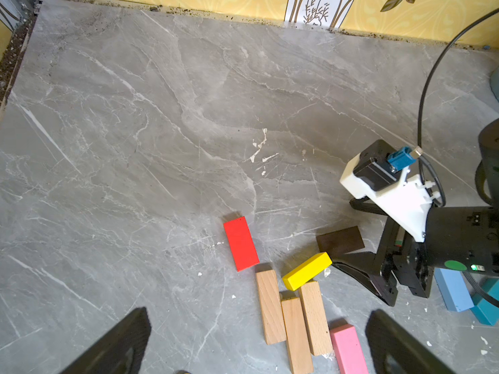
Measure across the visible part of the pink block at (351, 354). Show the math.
Physical span ≈ 3.3 cm
Opposite edges: (336, 359), (362, 351)
Span in pixels = √((362 − 336)² + (359 − 351)²) = 27 px
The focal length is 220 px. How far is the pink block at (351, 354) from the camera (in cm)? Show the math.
Distance from the camera = focal length × physical span / span in pixels = 220 × 3.3 / 27 = 26.9 cm
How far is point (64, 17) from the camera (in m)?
0.37
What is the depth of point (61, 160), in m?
0.30
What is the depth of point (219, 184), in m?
0.32
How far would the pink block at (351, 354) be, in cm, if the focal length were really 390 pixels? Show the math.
Distance from the camera = focal length × physical span / span in pixels = 390 × 3.3 / 27 = 47.7 cm
